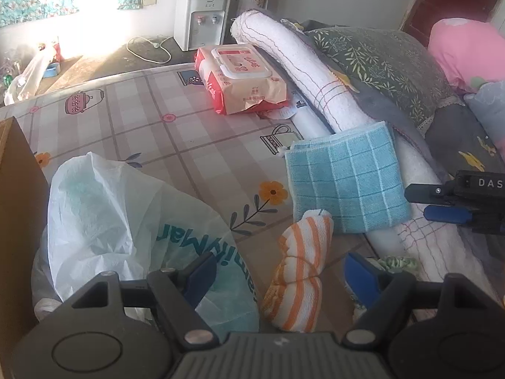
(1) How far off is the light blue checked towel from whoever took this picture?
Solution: ~0.343 metres.
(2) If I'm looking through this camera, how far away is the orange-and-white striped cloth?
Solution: ~0.228 metres.
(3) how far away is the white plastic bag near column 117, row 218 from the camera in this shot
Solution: ~0.152 metres.
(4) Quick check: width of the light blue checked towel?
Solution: ~0.137 metres.
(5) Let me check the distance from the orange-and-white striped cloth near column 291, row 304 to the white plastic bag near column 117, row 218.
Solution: ~0.159 metres.
